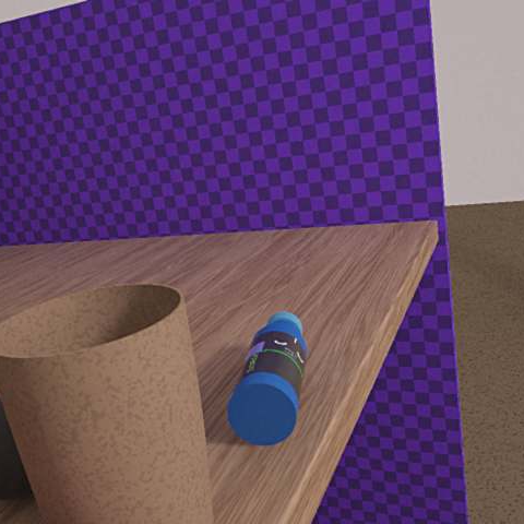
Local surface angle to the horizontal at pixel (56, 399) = 89°
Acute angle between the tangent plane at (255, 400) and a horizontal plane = 90°
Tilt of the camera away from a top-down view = 75°
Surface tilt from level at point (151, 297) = 90°
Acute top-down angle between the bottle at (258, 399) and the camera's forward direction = 10°
